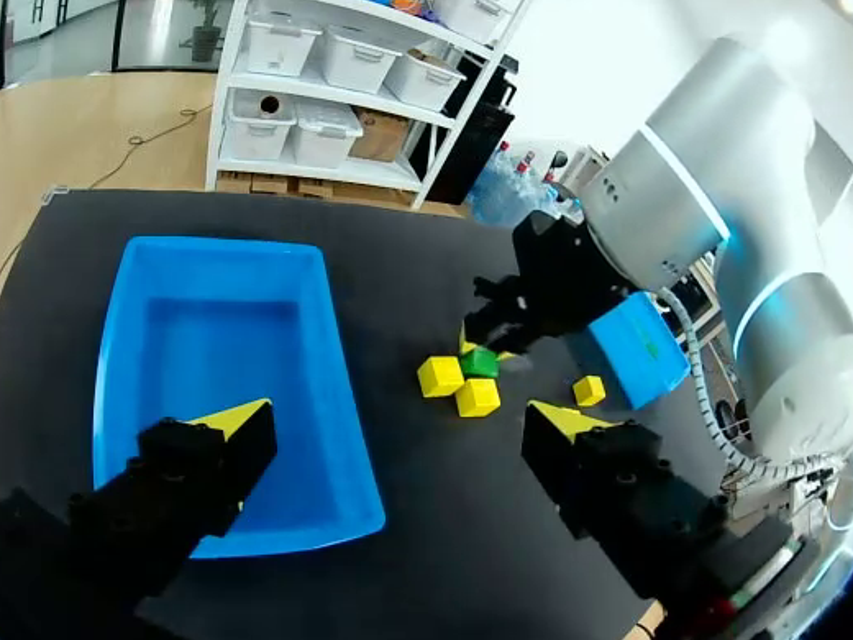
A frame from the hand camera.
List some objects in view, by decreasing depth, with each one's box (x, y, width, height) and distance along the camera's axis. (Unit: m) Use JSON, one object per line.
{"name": "plastic water bottle", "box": [468, 139, 44, 66], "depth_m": 1.915}
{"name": "white storage shelf", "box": [218, 143, 204, 49], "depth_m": 1.759}
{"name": "cardboard box", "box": [349, 107, 59, 55], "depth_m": 1.623}
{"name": "cardboard box", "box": [251, 174, 38, 21], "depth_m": 1.478}
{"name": "cardboard box", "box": [215, 172, 38, 22], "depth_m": 1.419}
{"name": "clear plastic bin", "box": [292, 98, 72, 71], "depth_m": 1.367}
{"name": "clear plastic bin", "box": [385, 49, 81, 63], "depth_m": 1.308}
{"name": "clear plastic bin", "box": [223, 90, 72, 71], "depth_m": 1.262}
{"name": "white storage shelf", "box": [228, 51, 226, 77], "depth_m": 1.177}
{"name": "clear plastic bin", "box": [323, 26, 79, 68], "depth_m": 1.163}
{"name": "clear plastic bin", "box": [248, 11, 75, 66], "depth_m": 1.026}
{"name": "blue box", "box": [589, 292, 100, 118], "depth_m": 0.414}
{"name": "yellow cube", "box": [572, 376, 33, 31], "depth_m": 0.385}
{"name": "green cube", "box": [459, 346, 40, 33], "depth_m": 0.342}
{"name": "yellow cube", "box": [417, 356, 47, 41], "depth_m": 0.313}
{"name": "yellow cube", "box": [456, 377, 44, 40], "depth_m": 0.310}
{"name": "blue plastic tray", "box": [92, 236, 293, 322], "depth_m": 0.266}

